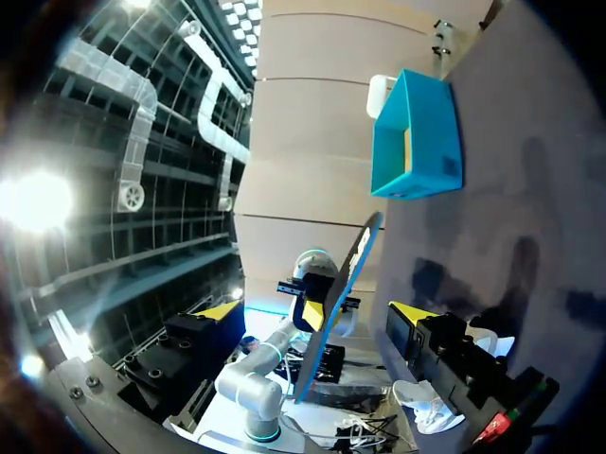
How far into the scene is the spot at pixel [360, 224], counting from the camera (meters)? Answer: Around 1.72 m.
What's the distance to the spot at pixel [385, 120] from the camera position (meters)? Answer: It's about 0.63 m away.
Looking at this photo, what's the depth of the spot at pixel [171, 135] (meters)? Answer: Depth: 3.29 m.
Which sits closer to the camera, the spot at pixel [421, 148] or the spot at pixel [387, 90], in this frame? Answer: The nearer one is the spot at pixel [421, 148].
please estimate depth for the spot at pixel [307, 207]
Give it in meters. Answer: About 1.74 m.
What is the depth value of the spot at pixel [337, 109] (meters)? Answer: Looks like 1.62 m.
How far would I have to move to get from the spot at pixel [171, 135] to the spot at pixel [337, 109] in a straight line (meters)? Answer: 4.05 m or so.
